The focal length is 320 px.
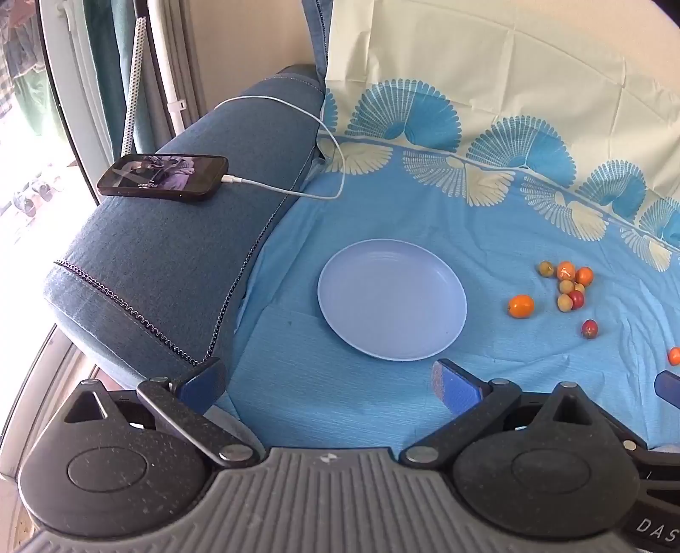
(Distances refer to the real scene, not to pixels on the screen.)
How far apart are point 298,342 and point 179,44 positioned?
2.935ft

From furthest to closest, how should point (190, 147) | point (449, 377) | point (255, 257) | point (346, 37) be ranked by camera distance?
1. point (346, 37)
2. point (255, 257)
3. point (190, 147)
4. point (449, 377)

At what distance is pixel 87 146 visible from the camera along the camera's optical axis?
0.703 metres

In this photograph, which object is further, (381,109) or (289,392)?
(381,109)

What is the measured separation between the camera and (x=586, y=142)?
493 mm

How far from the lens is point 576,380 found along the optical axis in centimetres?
31.4

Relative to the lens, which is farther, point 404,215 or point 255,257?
point 404,215

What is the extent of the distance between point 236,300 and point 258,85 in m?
0.468

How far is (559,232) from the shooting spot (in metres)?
0.511

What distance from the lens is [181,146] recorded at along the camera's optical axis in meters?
0.361

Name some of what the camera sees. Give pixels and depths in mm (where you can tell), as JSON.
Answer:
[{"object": "lone orange fruit", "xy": [521, 306], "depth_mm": 382}, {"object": "phone", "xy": [164, 177], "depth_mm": 301}, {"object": "white charging cable", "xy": [342, 157]}, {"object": "dark blue sofa armrest", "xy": [170, 255], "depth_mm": 271}, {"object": "pale blue plate", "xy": [392, 300], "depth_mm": 403}]

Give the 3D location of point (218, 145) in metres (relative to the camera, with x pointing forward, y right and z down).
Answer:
(0.371, -0.149, -0.183)

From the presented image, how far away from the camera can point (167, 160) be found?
0.320m

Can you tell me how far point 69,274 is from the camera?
21.7 cm

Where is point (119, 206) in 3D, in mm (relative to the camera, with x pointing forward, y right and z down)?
(278, -229, -85)

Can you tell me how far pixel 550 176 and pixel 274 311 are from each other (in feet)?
2.097

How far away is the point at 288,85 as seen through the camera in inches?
21.91

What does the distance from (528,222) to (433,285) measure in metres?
0.296
